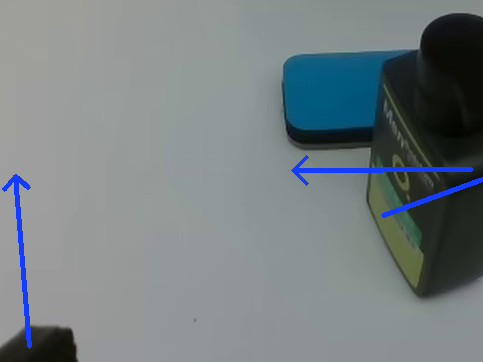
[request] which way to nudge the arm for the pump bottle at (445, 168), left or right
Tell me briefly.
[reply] Easy: right.
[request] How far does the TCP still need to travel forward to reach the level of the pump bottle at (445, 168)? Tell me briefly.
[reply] Estimated 19.0 cm.
